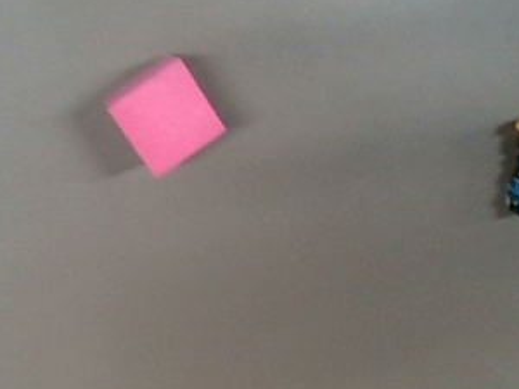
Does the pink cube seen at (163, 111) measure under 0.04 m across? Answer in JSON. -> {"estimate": false}
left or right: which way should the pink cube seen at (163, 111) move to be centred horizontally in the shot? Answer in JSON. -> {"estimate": "right"}
